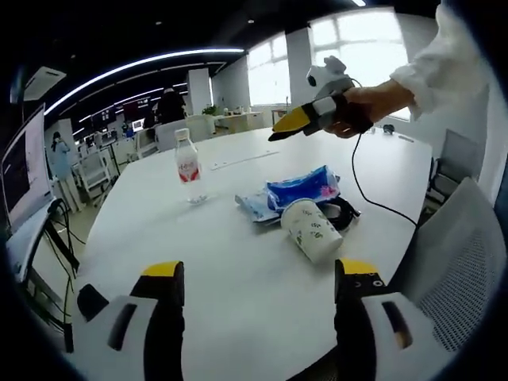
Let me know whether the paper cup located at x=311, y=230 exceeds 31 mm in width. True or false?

True

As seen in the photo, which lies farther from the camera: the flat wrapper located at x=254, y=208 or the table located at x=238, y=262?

The flat wrapper

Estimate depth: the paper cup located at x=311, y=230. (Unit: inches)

8.1 in

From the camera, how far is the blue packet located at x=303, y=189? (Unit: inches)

12.5 in

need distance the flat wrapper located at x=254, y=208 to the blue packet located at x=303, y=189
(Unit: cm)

10.2 cm

